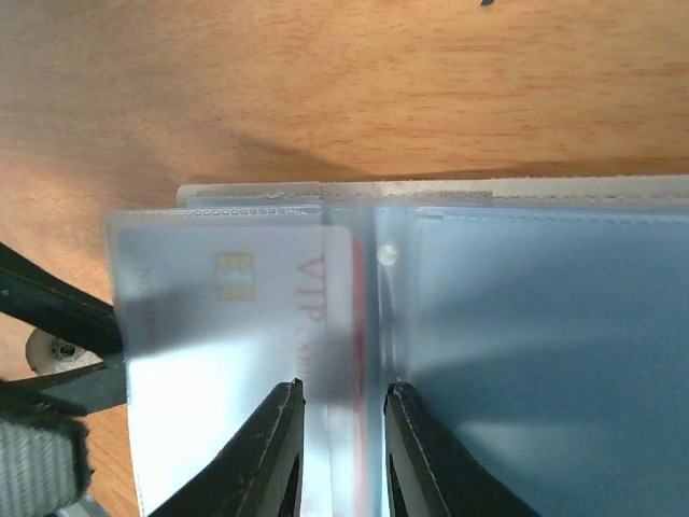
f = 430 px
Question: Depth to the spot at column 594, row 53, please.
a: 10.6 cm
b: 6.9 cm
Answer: b

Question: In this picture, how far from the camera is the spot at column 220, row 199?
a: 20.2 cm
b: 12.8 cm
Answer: b

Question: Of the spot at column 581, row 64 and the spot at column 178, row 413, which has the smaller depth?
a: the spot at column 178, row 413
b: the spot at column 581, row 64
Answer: b

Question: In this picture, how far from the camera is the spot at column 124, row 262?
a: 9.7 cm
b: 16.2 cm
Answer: a

